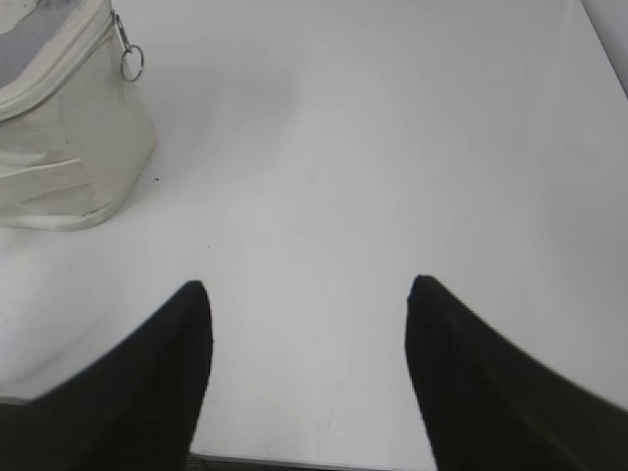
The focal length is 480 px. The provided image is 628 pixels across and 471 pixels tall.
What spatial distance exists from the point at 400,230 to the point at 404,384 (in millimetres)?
126

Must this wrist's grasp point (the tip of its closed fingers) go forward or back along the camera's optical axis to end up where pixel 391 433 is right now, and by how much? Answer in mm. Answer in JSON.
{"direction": "forward", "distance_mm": 185}

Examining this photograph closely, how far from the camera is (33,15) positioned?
35.2 centimetres

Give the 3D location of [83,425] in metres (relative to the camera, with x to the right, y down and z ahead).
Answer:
(-0.031, 0.028, 0.065)

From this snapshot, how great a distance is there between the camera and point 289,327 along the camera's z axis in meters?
0.35

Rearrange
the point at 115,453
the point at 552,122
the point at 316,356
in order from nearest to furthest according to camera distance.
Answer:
the point at 115,453
the point at 316,356
the point at 552,122

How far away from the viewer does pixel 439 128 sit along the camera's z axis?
0.47 m

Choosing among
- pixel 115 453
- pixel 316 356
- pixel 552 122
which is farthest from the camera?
pixel 552 122

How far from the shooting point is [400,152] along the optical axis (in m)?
0.45

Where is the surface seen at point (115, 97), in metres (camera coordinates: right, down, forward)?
(-0.159, -0.095, 0.383)

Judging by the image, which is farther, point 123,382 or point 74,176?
point 74,176

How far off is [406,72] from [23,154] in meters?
0.37

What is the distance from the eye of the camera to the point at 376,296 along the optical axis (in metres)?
0.36

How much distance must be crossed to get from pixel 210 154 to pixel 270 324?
0.599ft

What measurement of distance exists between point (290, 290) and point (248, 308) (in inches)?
1.34

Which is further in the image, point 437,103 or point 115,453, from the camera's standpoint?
point 437,103

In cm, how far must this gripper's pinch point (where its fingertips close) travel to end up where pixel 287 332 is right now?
23.3

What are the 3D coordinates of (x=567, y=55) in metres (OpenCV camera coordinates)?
(0.277, -0.179, 0.535)

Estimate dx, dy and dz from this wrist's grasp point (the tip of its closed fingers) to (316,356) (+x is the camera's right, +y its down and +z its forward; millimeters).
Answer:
(2, 71, 214)

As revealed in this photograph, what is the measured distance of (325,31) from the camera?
567 mm

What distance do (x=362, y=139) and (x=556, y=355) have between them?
244 mm

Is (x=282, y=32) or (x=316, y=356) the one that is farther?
(x=282, y=32)

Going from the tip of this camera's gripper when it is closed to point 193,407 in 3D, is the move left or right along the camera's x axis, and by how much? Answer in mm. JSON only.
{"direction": "left", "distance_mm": 25}

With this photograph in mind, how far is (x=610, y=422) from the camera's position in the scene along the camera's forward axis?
63 mm

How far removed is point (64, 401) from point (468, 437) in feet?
0.21

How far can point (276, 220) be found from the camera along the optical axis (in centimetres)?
40.5

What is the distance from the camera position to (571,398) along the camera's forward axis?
0.07 metres
